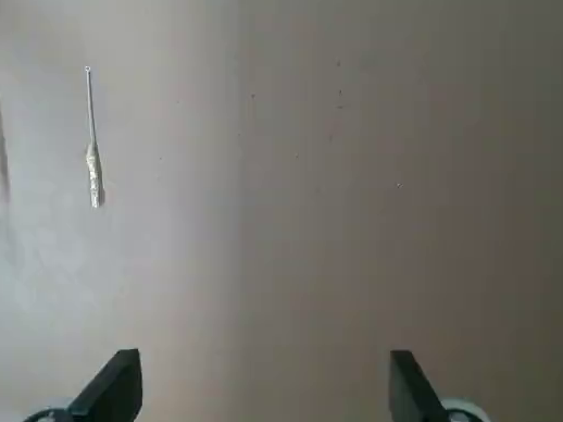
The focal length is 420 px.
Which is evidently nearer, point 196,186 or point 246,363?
point 196,186

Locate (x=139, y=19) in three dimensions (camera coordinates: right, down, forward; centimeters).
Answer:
(-19.0, -25.8, 56.4)

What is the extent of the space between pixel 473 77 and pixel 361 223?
24.7 centimetres

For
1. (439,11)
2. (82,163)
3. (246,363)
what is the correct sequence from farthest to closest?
(246,363) → (82,163) → (439,11)

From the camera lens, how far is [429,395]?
0.360 ft

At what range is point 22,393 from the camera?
672 millimetres

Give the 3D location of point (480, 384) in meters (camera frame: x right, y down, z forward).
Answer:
(0.302, 0.262, 0.627)

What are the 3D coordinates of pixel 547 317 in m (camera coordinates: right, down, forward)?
(0.389, 0.155, 0.603)

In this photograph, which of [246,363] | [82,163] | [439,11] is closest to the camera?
[439,11]

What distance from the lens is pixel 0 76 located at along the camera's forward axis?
58.7cm

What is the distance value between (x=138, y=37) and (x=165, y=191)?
21.2 centimetres

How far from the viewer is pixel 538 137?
1.840 feet

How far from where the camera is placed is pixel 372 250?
1.972 ft

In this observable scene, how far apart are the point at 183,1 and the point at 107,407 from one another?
559mm

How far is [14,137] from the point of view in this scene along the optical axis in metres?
0.601

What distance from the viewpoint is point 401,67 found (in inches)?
21.89

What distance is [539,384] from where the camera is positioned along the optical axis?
0.621 m

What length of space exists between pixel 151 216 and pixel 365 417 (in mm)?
444

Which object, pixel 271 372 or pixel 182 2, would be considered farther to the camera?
pixel 271 372

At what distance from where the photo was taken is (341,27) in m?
0.552

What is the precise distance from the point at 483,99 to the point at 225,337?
0.499 meters

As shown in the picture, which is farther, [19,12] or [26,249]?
[26,249]

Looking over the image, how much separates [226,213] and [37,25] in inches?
14.23
